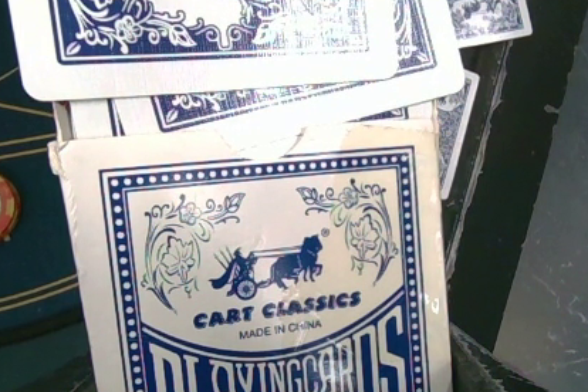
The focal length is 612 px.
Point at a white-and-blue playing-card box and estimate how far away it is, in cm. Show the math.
Pixel: (265, 339)
Edges: (93, 363), (448, 341)
Span in pixels = sqrt((448 - 93)**2 + (363 - 341)**2) = 356 px
Physical span ~ 6.2 cm
Distance from the camera = focal length * physical span / span in pixels = 612 * 6.2 / 356 = 10.7 cm
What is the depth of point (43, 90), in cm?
9.1
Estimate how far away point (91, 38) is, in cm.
9.3
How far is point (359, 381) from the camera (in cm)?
11.1
